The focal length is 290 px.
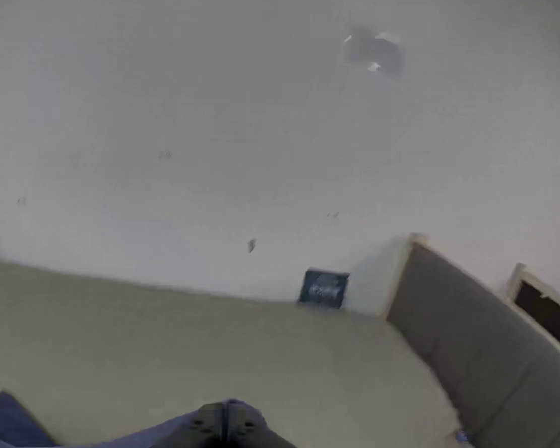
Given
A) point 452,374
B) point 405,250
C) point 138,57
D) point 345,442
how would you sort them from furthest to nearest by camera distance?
1. point 405,250
2. point 138,57
3. point 452,374
4. point 345,442

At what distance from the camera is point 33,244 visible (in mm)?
883

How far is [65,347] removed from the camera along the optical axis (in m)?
0.57

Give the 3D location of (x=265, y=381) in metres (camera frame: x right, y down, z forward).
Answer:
(-0.027, 0.393, 0.646)

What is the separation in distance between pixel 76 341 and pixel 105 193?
545 mm

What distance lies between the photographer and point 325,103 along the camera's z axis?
0.99 m

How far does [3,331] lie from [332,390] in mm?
990

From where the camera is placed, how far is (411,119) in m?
1.05

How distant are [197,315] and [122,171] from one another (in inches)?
22.99

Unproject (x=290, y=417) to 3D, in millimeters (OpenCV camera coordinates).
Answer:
(37, 421, 536)

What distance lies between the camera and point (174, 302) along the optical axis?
0.96 meters

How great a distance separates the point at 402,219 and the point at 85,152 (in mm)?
1240

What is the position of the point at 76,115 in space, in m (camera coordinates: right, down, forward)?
(-0.714, -0.442, 0.838)

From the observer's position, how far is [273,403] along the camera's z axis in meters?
0.57

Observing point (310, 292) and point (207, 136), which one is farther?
point (310, 292)

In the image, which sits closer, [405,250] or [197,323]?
[197,323]

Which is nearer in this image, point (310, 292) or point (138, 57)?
point (138, 57)

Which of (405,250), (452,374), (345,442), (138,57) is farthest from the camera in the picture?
(405,250)

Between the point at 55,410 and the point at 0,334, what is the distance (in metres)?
0.40

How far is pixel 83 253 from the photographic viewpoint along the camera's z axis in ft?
3.07

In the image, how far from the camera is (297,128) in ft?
3.25

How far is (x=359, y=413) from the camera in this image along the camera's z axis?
1.855 ft

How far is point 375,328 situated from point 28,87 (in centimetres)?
167.3
